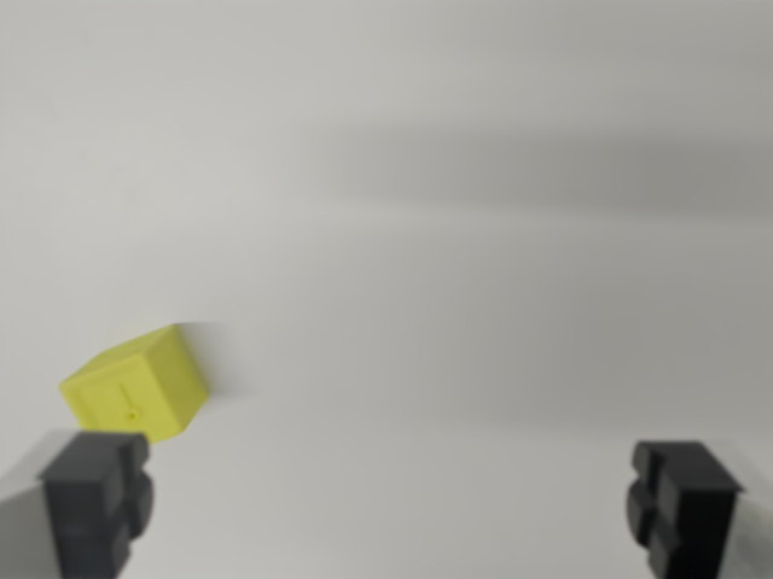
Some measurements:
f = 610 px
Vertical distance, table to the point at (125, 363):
48 mm
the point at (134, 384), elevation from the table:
49 mm
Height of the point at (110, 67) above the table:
0 mm
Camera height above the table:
380 mm
